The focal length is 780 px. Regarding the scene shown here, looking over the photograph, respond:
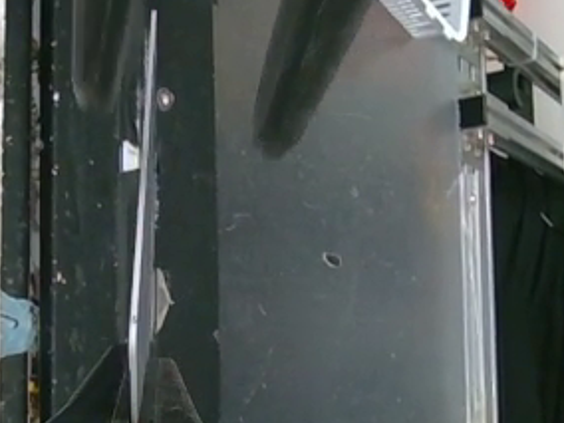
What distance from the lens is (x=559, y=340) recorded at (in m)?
1.047

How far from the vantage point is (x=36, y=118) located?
363 millimetres

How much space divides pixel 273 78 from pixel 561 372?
40.96 inches

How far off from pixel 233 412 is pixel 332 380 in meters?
0.119

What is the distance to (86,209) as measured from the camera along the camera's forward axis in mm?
382

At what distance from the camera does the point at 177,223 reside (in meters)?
0.435

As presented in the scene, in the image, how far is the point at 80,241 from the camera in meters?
0.377

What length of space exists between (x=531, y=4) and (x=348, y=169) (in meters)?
1.960

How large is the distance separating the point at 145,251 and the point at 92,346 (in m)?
0.061

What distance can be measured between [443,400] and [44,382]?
0.451 meters

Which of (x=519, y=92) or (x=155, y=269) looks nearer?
(x=155, y=269)

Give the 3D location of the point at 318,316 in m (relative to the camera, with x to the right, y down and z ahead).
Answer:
(0.025, 0.074, 0.552)

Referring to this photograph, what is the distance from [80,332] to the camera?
1.216ft

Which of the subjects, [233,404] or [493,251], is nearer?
[233,404]

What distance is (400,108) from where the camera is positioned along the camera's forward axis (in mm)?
694

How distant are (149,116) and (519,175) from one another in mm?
647

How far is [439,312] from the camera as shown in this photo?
72.4 centimetres

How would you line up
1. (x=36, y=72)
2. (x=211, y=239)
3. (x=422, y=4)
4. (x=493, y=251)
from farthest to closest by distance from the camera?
1. (x=493, y=251)
2. (x=422, y=4)
3. (x=211, y=239)
4. (x=36, y=72)

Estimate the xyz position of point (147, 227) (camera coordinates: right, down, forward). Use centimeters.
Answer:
(-7.2, 0.9, 41.4)

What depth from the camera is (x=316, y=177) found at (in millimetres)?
568

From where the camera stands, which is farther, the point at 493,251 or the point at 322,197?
the point at 493,251

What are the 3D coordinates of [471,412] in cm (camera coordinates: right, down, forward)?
(18.1, 19.4, 76.8)

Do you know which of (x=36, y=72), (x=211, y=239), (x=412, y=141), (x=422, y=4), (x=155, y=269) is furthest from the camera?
(x=412, y=141)
